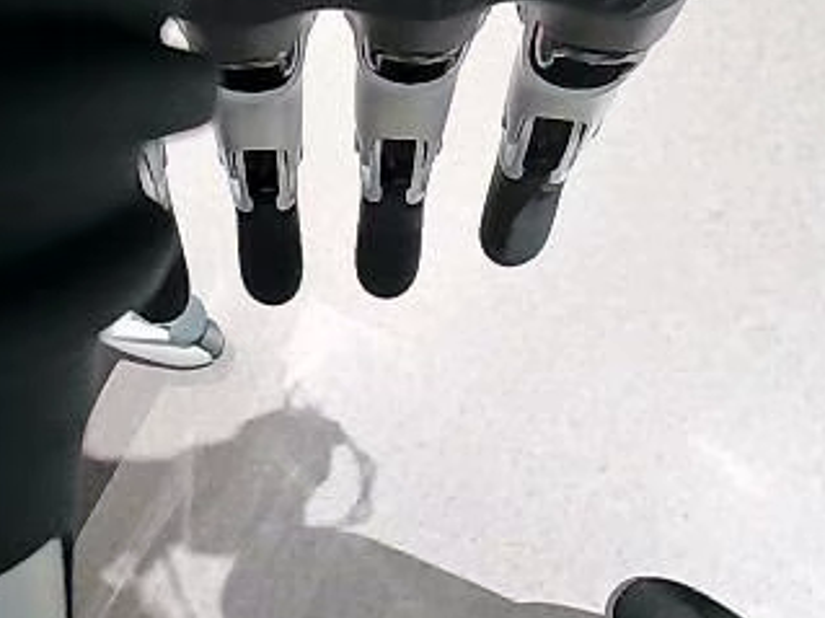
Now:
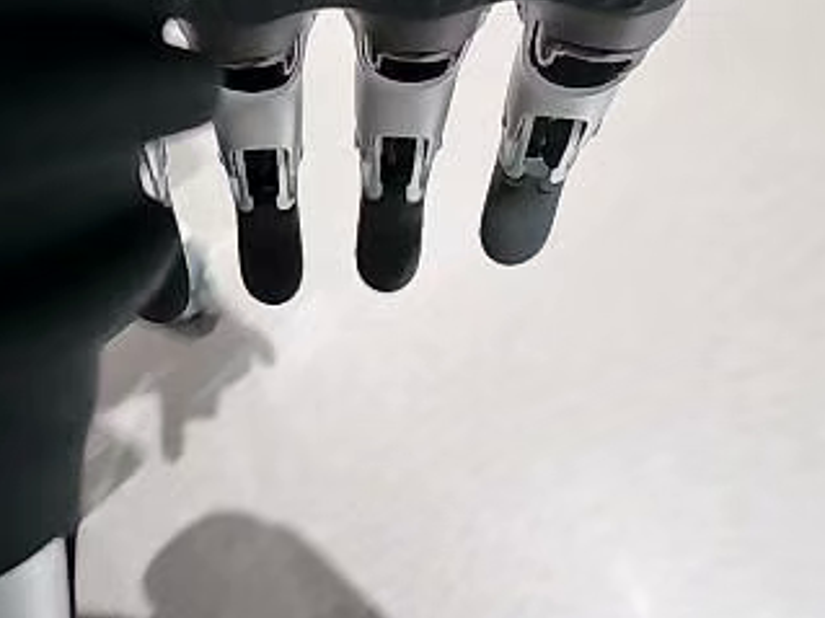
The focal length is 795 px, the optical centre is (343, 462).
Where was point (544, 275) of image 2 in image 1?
hidden
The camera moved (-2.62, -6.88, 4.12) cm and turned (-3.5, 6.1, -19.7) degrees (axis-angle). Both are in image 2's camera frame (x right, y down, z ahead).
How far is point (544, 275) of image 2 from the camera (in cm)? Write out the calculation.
In image 1: hidden, so can't triangulate
Depth: about 68.1 cm
